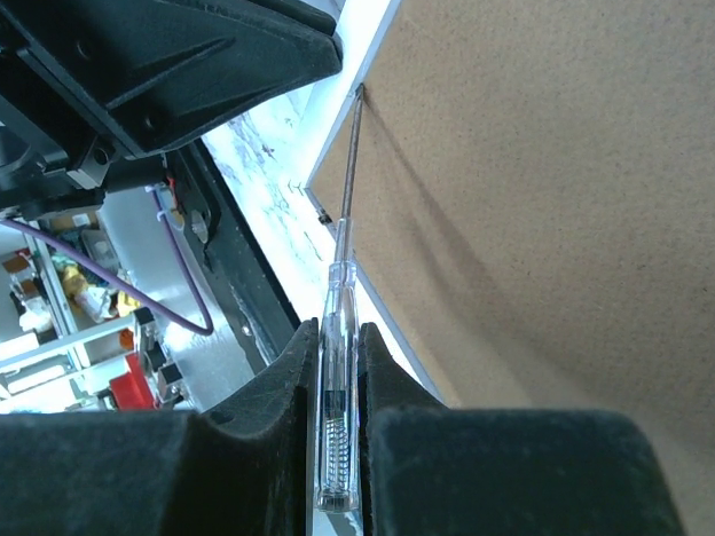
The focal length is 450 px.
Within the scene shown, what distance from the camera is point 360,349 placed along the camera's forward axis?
11.5 centimetres

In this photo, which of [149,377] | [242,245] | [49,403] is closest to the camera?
[242,245]

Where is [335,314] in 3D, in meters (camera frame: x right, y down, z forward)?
(-0.007, 0.014, 0.134)

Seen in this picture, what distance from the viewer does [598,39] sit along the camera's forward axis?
0.318 ft

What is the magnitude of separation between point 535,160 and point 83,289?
7.947 ft

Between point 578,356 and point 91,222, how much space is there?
260.8 centimetres

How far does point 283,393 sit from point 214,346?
1.547 ft

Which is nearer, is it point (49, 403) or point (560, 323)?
point (560, 323)

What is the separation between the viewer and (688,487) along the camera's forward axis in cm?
11.4

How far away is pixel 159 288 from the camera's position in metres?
0.667

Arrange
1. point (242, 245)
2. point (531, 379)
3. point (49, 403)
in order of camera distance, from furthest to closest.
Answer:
point (49, 403) → point (242, 245) → point (531, 379)

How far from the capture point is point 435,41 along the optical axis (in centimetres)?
12.9

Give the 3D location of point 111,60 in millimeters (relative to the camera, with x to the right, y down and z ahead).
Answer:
(-80, -68, 146)

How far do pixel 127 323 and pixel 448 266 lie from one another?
7.300 feet

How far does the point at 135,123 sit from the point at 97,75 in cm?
1.9

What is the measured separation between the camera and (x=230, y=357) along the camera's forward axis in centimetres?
48.6

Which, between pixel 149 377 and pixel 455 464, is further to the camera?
pixel 149 377

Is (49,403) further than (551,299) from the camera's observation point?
Yes

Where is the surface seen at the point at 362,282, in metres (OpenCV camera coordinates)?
(0.002, 0.006, 0.198)

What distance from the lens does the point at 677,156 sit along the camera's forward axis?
0.093m

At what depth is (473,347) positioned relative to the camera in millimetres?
158

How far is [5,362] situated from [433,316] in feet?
7.496

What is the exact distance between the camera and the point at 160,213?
1.661 feet
